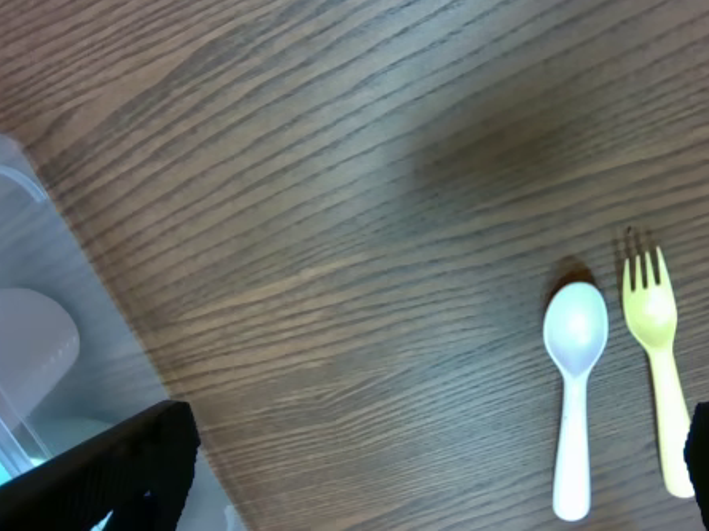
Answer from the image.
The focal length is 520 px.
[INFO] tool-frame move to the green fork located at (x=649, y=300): Right: 107 mm, down: 62 mm and forward: 151 mm.
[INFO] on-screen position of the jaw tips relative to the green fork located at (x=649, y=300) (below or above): Below.
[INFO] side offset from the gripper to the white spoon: Right: 71 mm.
